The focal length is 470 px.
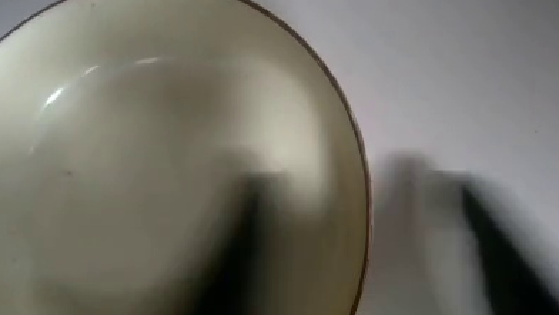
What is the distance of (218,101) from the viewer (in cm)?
16.1

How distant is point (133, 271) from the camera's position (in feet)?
0.531

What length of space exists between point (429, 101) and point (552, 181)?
4.8cm

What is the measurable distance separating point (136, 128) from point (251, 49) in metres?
0.051

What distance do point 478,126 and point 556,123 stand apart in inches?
0.97

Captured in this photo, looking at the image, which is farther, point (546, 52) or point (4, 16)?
point (4, 16)

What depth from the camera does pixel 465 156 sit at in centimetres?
15.2

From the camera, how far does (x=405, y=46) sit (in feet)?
0.556

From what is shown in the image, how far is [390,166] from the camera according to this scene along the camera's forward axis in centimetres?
15.8

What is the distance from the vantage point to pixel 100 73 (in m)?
0.173

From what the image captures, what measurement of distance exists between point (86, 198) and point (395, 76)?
11.7 cm

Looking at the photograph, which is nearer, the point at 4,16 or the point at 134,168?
the point at 134,168

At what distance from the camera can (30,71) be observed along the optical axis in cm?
16.8

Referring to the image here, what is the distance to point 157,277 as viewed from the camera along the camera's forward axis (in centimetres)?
16.0

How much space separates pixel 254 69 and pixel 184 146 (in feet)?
0.118

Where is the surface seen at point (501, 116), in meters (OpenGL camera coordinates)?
(0.075, 0.014, -0.151)

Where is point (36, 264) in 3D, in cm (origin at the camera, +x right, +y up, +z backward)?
(-8.3, -3.7, -16.5)

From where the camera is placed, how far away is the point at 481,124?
0.153m

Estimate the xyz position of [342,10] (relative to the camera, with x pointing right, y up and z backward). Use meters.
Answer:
(0.025, 0.056, -0.183)

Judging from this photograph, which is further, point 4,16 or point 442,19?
point 4,16
